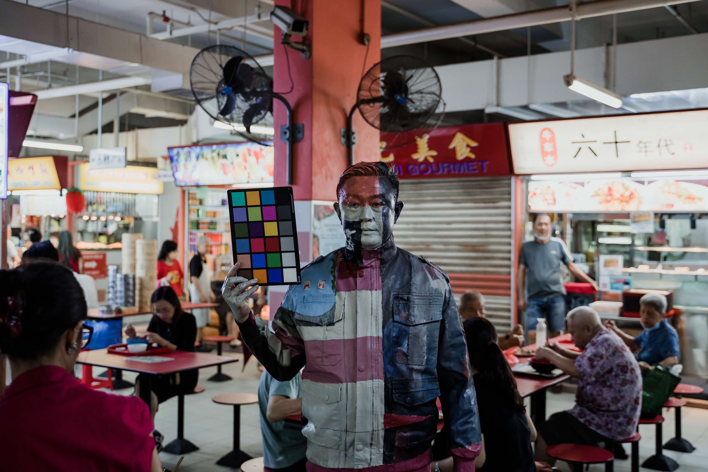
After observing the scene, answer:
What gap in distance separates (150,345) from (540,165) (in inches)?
204

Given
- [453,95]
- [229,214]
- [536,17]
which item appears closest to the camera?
[229,214]

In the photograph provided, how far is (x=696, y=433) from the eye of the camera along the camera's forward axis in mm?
6168

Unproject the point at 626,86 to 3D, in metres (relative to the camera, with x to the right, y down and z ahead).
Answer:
(3.28, -1.80, 7.77)

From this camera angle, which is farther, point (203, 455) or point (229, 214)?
point (203, 455)

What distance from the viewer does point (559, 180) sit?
27.5ft

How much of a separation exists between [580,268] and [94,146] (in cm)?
1173

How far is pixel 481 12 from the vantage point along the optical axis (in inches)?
277

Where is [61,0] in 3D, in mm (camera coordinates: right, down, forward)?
(-3792, -3049, 8375)

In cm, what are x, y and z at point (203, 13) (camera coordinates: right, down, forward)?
(-193, -286, 831)

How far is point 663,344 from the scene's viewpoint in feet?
17.9

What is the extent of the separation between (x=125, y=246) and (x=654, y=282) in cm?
808

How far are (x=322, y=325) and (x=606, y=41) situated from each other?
820cm

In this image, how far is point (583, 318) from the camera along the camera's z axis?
4.38 metres

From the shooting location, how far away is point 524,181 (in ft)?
28.1

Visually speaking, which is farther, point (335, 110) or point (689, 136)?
point (689, 136)

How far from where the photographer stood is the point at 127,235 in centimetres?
1078

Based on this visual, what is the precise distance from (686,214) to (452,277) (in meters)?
3.01

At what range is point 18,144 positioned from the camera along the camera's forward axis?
4398 mm

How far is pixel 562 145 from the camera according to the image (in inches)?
309

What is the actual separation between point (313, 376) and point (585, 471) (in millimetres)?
3917

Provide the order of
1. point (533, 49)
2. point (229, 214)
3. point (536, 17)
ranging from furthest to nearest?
point (533, 49)
point (536, 17)
point (229, 214)

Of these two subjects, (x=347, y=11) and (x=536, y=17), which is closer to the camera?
(x=347, y=11)
